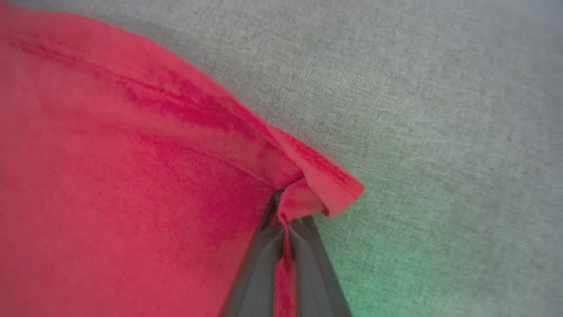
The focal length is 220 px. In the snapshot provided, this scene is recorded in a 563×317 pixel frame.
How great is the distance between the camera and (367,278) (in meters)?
0.101

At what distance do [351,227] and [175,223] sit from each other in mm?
83

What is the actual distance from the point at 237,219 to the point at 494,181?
0.126 m

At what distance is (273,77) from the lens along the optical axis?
108 mm

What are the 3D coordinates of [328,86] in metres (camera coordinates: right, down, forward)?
(0.023, -0.034, 0.107)

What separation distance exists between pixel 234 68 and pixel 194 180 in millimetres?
59

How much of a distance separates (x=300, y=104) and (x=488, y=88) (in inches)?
3.88

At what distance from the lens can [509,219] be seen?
10.3 cm

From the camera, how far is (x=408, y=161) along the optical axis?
103mm

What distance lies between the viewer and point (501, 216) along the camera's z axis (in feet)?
0.338

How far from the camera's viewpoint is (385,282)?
0.331 ft

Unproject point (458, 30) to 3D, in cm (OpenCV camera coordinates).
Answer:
(9.7, -6.9, 11.5)

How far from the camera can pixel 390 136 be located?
104 mm

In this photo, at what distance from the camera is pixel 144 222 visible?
0.329 feet

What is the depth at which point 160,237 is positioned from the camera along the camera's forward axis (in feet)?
0.325

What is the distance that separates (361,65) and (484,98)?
0.214 ft

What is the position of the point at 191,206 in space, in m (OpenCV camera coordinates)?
(-0.043, 0.024, 0.105)

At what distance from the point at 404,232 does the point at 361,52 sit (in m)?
0.091
